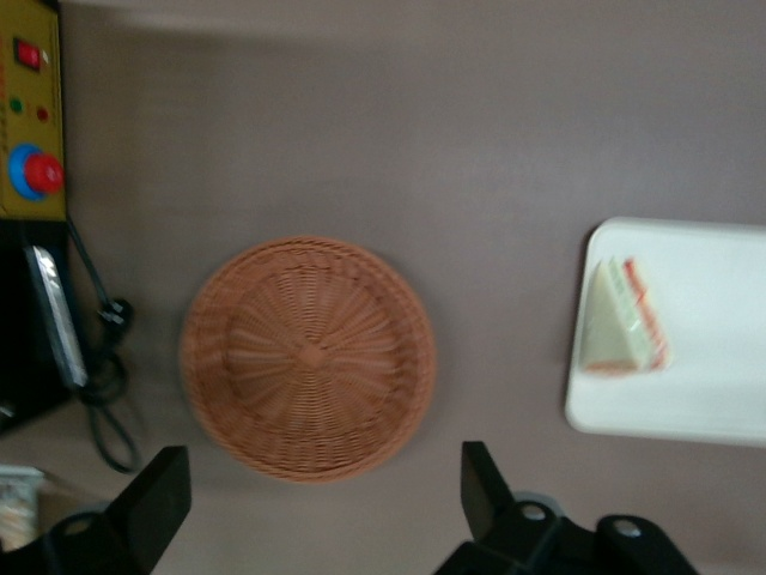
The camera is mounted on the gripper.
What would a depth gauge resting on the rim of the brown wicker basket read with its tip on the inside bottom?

around 0.044 metres

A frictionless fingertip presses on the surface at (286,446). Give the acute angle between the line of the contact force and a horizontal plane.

around 51 deg

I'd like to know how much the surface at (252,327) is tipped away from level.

around 5 deg

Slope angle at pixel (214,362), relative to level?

around 56 deg

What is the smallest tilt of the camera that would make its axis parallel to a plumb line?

around 7 deg

